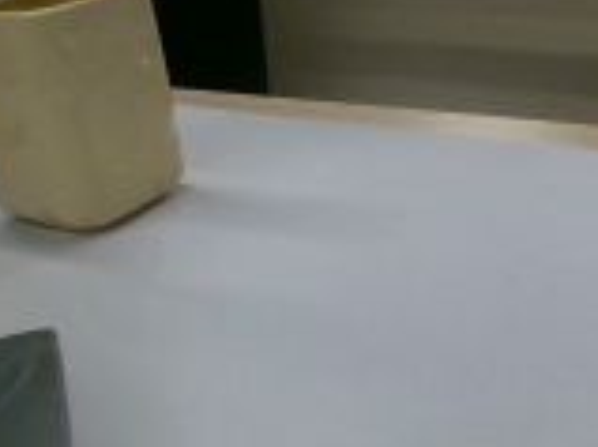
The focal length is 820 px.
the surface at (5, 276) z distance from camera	392 mm
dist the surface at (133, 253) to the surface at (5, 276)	58 mm
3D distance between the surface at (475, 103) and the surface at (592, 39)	267 mm
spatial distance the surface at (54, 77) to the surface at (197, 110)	224 mm
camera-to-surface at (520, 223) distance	370 mm
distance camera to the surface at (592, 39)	1469 mm
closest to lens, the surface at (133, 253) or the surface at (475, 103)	The surface at (133, 253)
